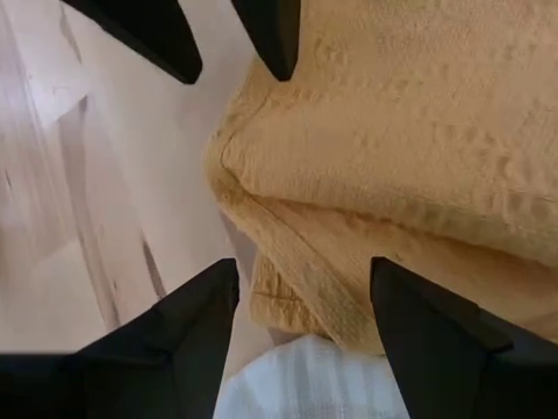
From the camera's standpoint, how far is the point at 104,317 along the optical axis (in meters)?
0.203

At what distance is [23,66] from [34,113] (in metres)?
0.034

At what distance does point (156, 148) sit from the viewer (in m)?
0.197

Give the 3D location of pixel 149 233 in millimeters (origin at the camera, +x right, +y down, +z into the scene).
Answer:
(-67, 12, 195)

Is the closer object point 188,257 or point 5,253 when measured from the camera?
point 188,257

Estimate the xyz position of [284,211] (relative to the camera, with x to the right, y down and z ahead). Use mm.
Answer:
(2, 1, 147)

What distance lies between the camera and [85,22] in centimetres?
22.0

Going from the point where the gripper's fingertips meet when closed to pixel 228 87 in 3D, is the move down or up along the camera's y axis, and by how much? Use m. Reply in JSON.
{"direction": "up", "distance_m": 0.077}

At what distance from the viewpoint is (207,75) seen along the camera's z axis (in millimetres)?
187

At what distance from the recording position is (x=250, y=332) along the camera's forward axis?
16.9cm

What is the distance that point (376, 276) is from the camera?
101 millimetres

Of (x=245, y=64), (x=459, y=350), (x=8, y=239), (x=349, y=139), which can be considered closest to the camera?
(x=459, y=350)

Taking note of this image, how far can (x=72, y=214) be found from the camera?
8.49 inches

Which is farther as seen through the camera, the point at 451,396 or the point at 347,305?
the point at 347,305

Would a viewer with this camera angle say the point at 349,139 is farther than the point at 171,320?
Yes

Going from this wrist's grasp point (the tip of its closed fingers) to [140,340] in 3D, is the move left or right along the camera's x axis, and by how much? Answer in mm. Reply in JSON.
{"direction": "left", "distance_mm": 31}

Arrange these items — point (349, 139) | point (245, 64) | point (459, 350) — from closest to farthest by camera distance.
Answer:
point (459, 350) < point (349, 139) < point (245, 64)

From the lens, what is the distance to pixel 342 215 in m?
0.138

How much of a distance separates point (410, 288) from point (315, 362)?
3.09 inches

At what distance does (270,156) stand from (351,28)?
0.061m

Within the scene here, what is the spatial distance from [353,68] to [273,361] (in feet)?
0.397

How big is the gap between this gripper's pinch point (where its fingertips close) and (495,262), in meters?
0.059

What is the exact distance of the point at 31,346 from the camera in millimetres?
222

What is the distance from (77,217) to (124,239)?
0.124 ft

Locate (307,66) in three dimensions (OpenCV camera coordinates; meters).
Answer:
(0.011, -0.058, 0.153)

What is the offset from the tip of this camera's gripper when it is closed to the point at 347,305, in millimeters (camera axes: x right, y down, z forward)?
(16, 16, 27)

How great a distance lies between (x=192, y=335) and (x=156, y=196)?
5.66 inches
